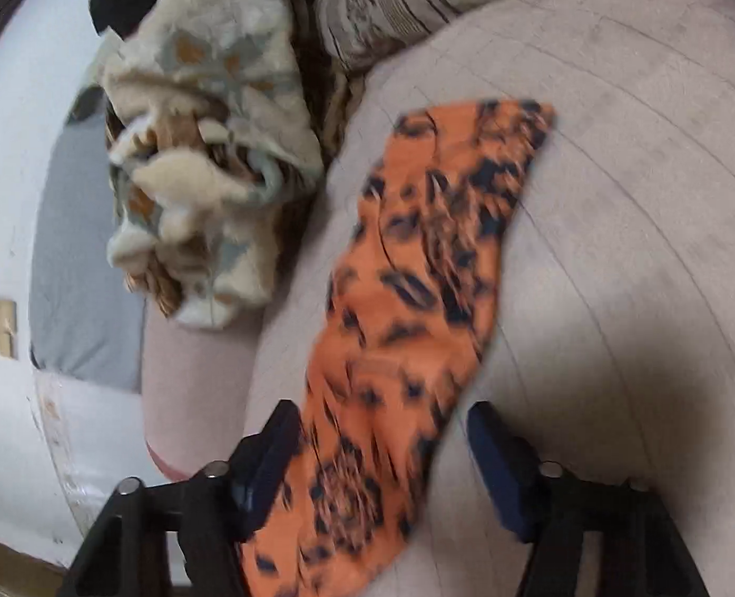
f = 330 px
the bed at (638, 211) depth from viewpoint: 6 cm
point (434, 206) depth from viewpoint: 14 cm
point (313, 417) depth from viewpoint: 21 cm
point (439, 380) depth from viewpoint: 12 cm
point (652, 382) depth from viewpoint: 6 cm
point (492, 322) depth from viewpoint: 11 cm
